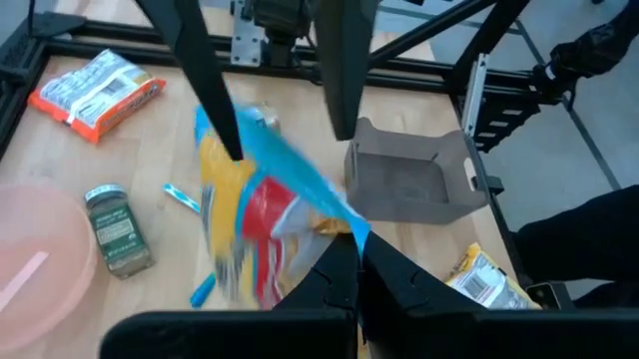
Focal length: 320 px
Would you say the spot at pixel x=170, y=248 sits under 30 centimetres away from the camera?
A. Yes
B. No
B
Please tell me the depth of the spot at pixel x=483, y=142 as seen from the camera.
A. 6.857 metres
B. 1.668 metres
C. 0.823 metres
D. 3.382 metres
C
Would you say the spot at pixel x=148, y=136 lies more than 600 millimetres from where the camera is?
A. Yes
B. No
B
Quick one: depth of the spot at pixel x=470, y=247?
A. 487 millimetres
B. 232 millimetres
A
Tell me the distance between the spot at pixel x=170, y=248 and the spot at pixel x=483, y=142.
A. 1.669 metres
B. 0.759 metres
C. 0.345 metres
B
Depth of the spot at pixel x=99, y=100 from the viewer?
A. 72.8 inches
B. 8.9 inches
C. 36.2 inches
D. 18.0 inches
D
